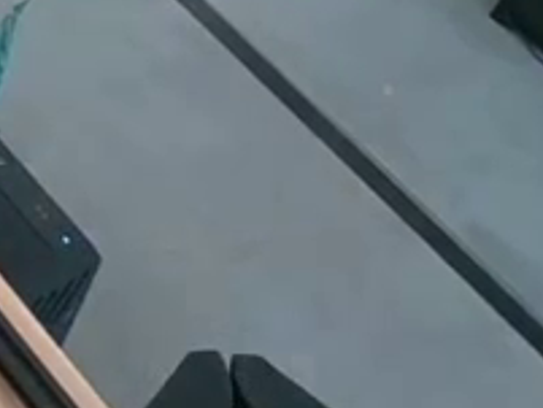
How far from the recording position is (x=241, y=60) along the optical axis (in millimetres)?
2303

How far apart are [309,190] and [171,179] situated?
34.7 cm

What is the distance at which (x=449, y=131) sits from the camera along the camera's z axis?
247.2cm

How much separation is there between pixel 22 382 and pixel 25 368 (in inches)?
0.40

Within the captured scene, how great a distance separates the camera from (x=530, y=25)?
2878 millimetres

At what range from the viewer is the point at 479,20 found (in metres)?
2.89

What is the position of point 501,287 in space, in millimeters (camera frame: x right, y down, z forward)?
(530, 200, 2161)

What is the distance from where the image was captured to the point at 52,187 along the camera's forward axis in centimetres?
179.4

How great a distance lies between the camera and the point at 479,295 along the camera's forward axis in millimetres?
2120

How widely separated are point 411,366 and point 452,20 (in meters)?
1.32

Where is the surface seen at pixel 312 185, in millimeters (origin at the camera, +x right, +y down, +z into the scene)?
(87, -43, 2118)

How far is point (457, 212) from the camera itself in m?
2.27

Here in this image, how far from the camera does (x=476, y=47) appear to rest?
110.02 inches

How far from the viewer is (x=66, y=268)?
102.4 cm

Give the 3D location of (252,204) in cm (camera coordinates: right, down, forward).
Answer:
(-5.0, 0.2, 200.2)

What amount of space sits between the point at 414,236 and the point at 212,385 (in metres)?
2.09

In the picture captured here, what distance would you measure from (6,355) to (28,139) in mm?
1361
